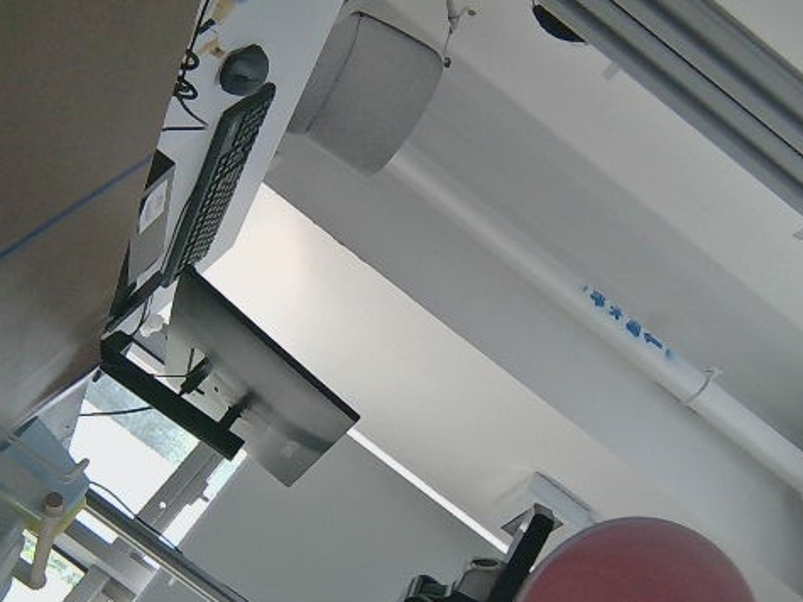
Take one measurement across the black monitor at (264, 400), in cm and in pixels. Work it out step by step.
Actual size: about 30.9 cm
Opposite edges: (171, 318), (323, 453)
Size in pixels = sqrt((323 - 171)^2 + (453 - 318)^2) = 203 px
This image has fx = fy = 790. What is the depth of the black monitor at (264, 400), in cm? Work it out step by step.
Depth = focal length * actual size / size in pixels = 790 * 30.9 / 203 = 120.3 cm
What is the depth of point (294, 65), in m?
1.354
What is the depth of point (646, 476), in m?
2.511
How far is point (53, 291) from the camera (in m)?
0.815
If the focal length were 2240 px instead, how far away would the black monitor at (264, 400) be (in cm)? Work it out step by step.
Depth = focal length * actual size / size in pixels = 2240 * 30.9 / 203 = 341.0 cm
